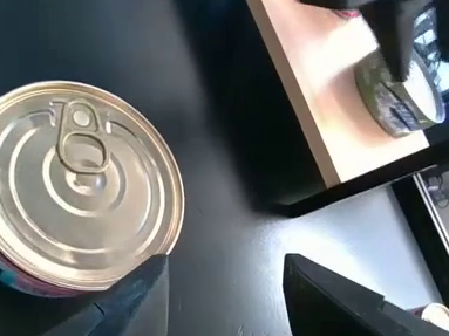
1. Estimate the vertical offset, in the tool frame, from the end-effector axis to the silver tin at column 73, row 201. Use cm.
Up: 0.9 centimetres
2. How much reach is still needed along the approach axis to get level with the silver tin? Use cm.
About 3.3 centimetres
3. Test item: indicate whether the silver tin is located left or right of the gripper.
Left
